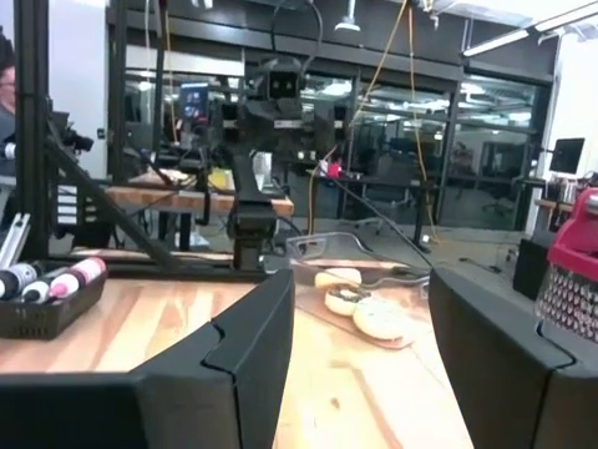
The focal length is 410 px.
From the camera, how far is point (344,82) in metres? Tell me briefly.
Somewhere near 4.70 m.
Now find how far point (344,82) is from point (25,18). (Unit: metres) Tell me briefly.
Estimated: 4.37 m.
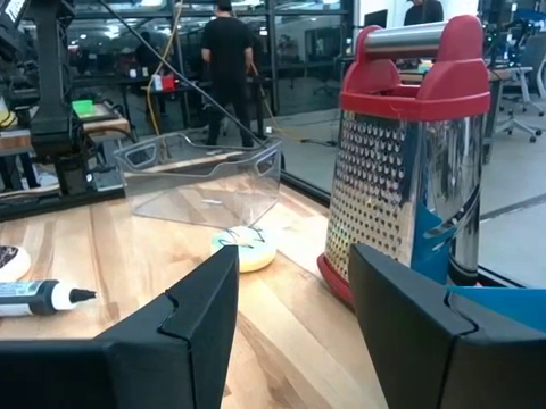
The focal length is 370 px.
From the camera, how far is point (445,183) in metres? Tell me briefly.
Somewhere near 0.28 m.
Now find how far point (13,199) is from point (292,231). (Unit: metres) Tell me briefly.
Estimated: 0.54 m.
